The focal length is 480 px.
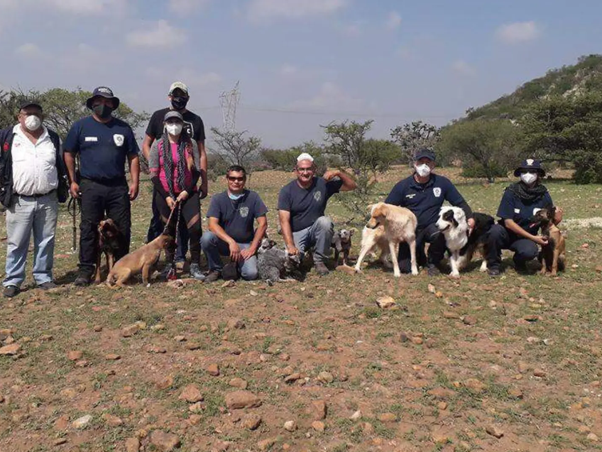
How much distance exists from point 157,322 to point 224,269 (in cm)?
168

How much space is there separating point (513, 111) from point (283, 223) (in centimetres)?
6082

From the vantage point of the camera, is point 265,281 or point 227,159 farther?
point 227,159

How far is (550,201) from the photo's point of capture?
22.4 feet

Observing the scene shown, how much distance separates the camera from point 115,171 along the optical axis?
6017 millimetres

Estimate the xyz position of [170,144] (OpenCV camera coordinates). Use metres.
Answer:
(-1.69, -1.04, 6.13)

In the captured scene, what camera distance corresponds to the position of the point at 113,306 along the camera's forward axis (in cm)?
536

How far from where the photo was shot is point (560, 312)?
5.20 m

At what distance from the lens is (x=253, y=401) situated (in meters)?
3.29

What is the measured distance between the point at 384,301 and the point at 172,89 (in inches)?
153

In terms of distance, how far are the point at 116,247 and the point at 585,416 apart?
5325 mm

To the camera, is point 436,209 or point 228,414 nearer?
point 228,414

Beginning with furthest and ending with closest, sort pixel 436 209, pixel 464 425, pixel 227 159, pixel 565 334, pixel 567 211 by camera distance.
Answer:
pixel 227 159, pixel 567 211, pixel 436 209, pixel 565 334, pixel 464 425

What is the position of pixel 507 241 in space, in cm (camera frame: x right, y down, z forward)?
(288, 22, 684)

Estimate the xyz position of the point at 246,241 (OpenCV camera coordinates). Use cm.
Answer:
(-76, 21, 661)

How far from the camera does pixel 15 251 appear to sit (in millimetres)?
5784

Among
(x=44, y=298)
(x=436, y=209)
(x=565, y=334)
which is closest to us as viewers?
(x=565, y=334)

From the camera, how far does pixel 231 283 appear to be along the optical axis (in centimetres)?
621

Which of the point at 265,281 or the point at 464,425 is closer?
the point at 464,425

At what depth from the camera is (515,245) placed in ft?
22.1

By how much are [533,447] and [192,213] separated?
4.73 m

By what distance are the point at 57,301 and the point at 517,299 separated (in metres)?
5.32

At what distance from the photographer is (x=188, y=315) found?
507 centimetres
